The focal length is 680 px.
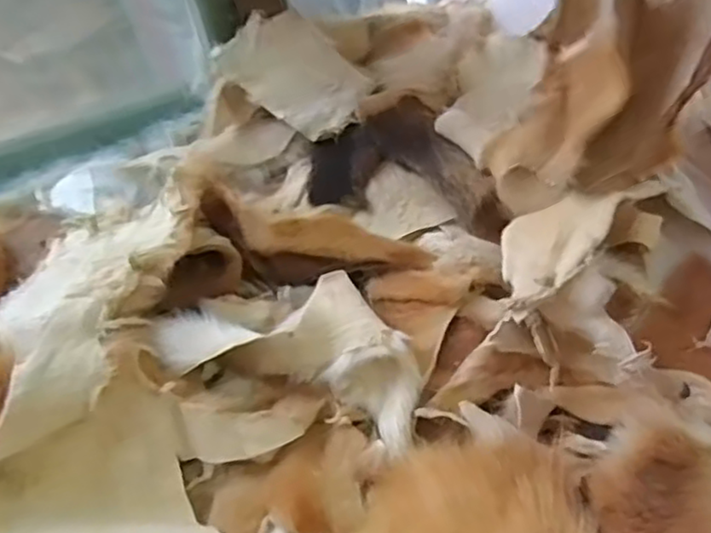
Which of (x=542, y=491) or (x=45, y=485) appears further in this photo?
(x=45, y=485)

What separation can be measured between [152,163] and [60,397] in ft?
0.791

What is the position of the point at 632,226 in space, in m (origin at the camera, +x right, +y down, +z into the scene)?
(0.208, -0.030, 0.477)

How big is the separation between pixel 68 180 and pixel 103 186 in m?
0.028

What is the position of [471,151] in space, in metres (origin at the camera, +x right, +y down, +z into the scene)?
(0.093, -0.089, 0.521)

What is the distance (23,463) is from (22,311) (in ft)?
0.322

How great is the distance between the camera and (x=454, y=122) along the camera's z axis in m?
0.535

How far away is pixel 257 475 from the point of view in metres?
0.445

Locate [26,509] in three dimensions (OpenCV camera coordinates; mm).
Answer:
(-179, 140, 438)

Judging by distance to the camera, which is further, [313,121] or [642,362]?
[313,121]

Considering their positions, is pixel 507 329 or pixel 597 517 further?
pixel 507 329

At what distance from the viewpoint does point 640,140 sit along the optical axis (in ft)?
1.427

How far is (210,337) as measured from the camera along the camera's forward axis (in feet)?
1.492

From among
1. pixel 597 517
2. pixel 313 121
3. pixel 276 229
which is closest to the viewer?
pixel 597 517

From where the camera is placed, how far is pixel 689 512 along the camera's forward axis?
0.376 m

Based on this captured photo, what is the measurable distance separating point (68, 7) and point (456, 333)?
60.68 inches

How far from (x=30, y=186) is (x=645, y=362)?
0.494m

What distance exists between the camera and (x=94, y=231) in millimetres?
564

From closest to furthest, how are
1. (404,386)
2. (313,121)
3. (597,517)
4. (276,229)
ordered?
(597,517)
(404,386)
(276,229)
(313,121)

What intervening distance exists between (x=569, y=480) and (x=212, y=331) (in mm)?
242

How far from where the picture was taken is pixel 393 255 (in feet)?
1.649

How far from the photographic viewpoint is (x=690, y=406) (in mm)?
409

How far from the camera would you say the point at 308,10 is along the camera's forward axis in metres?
1.566
